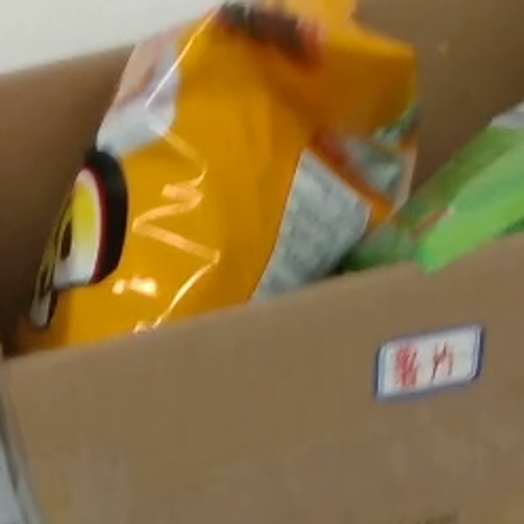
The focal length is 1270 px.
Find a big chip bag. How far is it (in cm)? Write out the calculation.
Location: (252, 151)
Edges: (56, 225), (414, 85)
Size in the image = √((414 - 56)² + (225 - 85)²) = 384 px
Actual size ≈ 14.2 cm
Depth = focal length · actual size / size in the image = 1270 · 14.2 / 384 = 47.0 cm
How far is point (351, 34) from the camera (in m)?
0.459
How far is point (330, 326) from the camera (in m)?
0.410
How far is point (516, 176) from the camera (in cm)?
44.1
